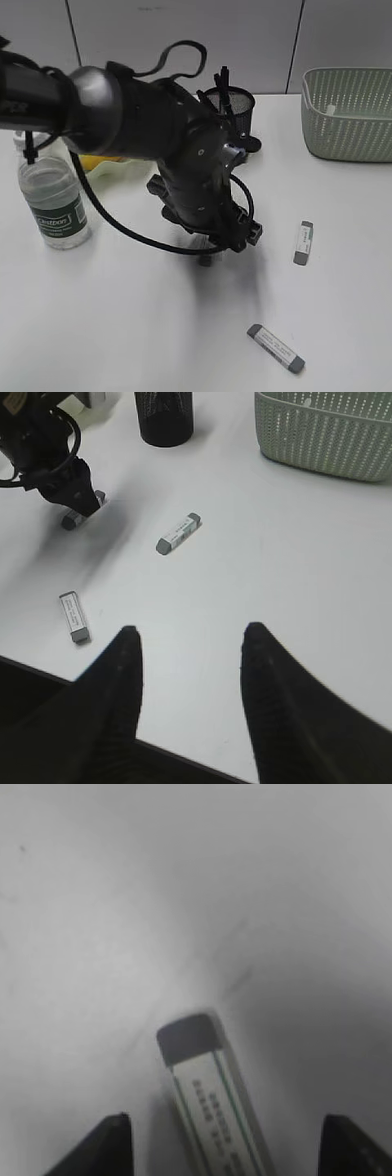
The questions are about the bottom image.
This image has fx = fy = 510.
How far must I push the gripper forward so the fingertips line up with the grey-ended white eraser at (x=220, y=1144)? A rough figure will do.
0.01 metres
